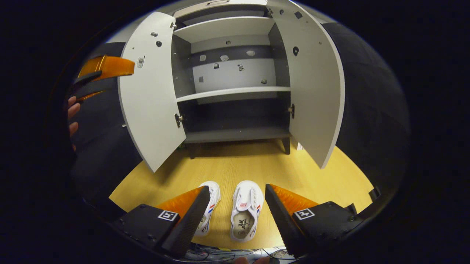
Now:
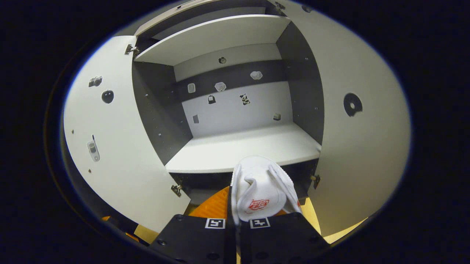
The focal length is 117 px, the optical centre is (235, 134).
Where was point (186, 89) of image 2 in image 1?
[198, 58]
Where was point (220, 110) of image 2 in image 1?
[221, 74]
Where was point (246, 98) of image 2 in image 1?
[242, 67]
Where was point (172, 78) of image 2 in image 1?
[189, 51]
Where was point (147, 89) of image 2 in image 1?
[176, 51]
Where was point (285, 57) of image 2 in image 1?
[272, 43]
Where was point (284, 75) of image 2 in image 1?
[271, 54]
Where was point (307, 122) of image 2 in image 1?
[283, 79]
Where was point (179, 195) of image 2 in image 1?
[178, 126]
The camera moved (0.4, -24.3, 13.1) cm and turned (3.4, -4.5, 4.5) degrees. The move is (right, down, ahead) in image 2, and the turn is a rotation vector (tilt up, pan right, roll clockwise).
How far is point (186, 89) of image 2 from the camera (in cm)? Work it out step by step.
In image 1: (198, 58)
Lens distortion: too large to triangulate
Depth ≈ 46.5 cm
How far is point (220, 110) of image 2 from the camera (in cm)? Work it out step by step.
In image 1: (221, 74)
Lens distortion: too large to triangulate
Depth ≈ 50.2 cm
